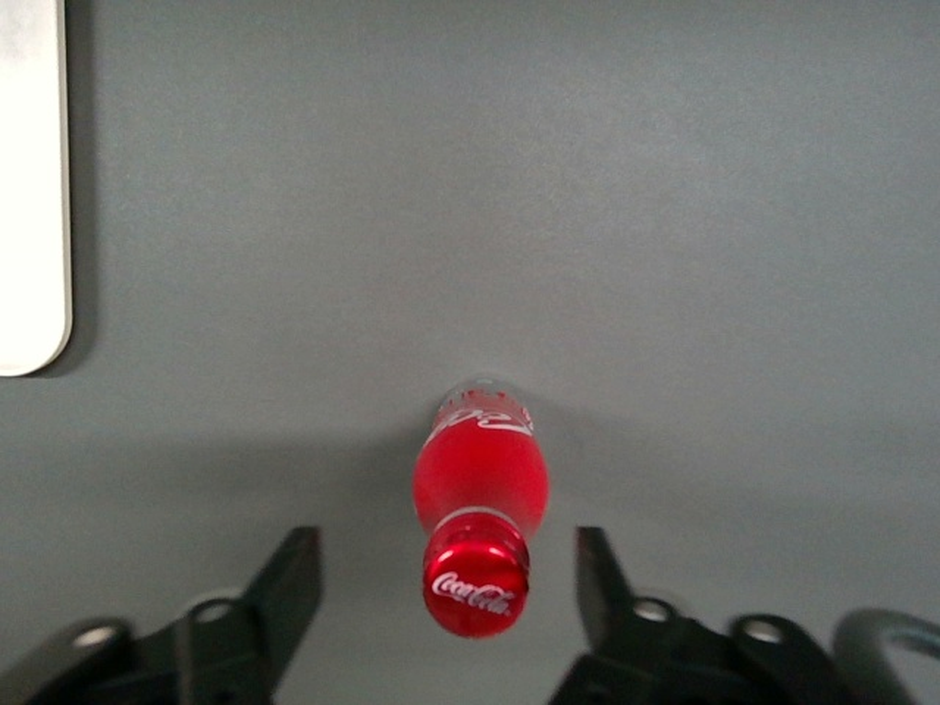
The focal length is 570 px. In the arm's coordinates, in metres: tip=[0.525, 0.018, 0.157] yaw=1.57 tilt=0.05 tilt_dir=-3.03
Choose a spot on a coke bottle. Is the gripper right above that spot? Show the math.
Coke bottle: at (481, 517)
Where the gripper would land: (441, 547)
Gap right in the image: about 0.011 m
Gap up in the image: about 0.008 m
Image right, in the arm's axes = (cos(yaw), sin(yaw)) = (cos(1.57), sin(1.57)) = (0.001, 1.000)
Image up, in the arm's axes = (-sin(yaw), cos(yaw)) = (-1.000, 0.001)
Move = gap right * image right + gap up * image up = 0.011 * (0.001, 1.000) + 0.008 * (-1.000, 0.001) = (-0.008, 0.011) m
Goal = tip + move = (0.525, 0.018) + (-0.008, 0.011) = (0.517, 0.029) m
Distance to move = sqrt((-0.008)^2 + 0.011^2) = 0.014 m
Lined up (within 0.02 m)? 0.014 < 0.02, so yes
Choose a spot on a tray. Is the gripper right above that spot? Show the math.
Tray: at (30, 191)
Where the gripper would land: (441, 547)
Gap right in the image: about -0.233 m
Gap up in the image: about 0.134 m
Image right, in the arm's axes = (cos(yaw), sin(yaw)) = (cos(1.57), sin(1.57)) = (0.001, 1.000)
Image up, in the arm's axes = (-sin(yaw), cos(yaw)) = (-1.000, 0.001)
Move = gap right * image right + gap up * image up = -0.233 * (0.001, 1.000) + 0.134 * (-1.000, 0.001) = (-0.134, -0.233) m
Goal = tip + move = (0.525, 0.018) + (-0.134, -0.233) = (0.391, -0.215) m
Distance to move = sqrt((-0.134)^2 + (-0.233)^2) = 0.269 m
Lined up (within 0.02 m)? 0.269 >= 0.02, so no
